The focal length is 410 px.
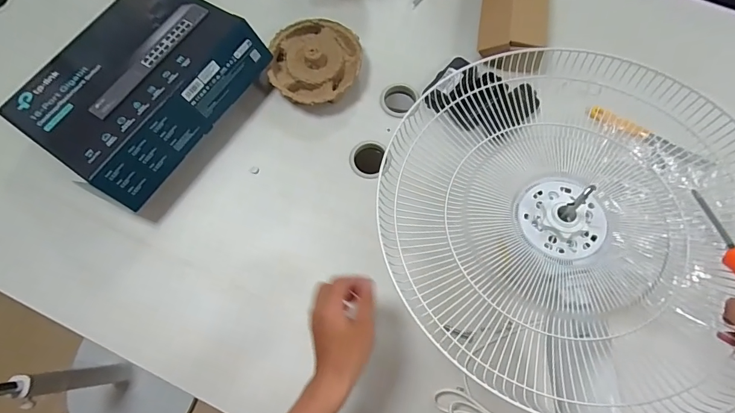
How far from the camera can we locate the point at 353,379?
43.3 cm

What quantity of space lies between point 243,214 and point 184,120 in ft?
0.549

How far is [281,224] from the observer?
0.666 m

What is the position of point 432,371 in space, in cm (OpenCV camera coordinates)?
(9.2, 23.2, 57.0)

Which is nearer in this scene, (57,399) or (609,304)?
(609,304)

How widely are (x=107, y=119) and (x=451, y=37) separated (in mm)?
584

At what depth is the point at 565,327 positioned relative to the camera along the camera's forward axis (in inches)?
18.87

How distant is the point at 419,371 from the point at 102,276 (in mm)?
521

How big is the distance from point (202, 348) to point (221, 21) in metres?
0.493

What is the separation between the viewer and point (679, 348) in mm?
523

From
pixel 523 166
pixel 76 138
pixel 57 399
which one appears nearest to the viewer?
pixel 523 166

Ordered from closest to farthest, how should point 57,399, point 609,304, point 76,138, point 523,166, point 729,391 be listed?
1. point 729,391
2. point 609,304
3. point 523,166
4. point 76,138
5. point 57,399

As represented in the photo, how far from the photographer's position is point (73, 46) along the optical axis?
64.3cm

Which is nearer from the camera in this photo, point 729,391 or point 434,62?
point 729,391

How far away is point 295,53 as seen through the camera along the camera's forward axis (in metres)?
0.690

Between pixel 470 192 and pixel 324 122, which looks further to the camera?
pixel 324 122

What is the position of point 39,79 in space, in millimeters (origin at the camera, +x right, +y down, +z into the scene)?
(-511, -199, 629)

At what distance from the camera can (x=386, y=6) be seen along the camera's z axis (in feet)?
2.482

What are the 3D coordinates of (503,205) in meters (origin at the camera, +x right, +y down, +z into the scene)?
(0.169, -0.001, 0.503)

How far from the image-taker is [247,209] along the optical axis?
25.73 inches

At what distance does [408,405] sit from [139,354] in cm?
37.3

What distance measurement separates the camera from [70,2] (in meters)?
0.809

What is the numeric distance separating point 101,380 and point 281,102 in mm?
982
